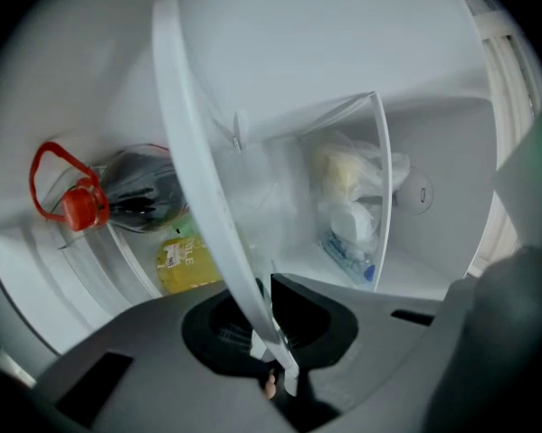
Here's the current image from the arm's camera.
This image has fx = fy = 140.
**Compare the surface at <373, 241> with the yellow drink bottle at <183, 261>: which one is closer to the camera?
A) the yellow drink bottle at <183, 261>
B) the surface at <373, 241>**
A)

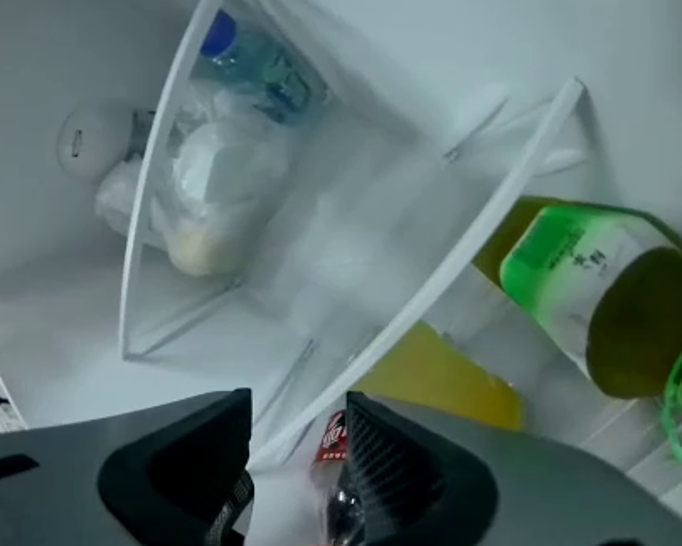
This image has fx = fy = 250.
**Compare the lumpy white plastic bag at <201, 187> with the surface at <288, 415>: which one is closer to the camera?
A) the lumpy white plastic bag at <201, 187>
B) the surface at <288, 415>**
A)

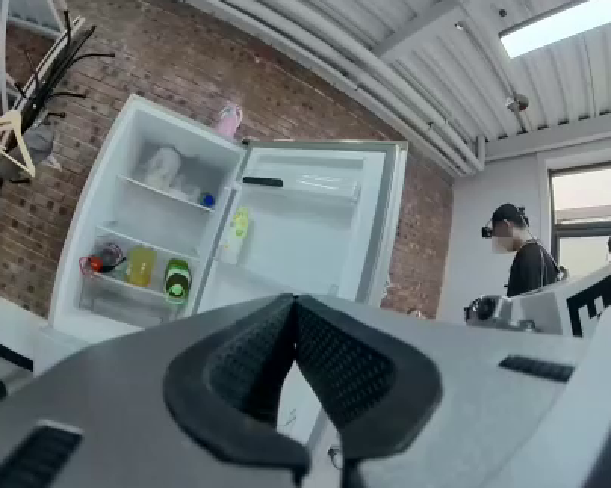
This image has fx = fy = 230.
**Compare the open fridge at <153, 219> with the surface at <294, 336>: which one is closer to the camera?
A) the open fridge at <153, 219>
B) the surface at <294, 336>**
B)

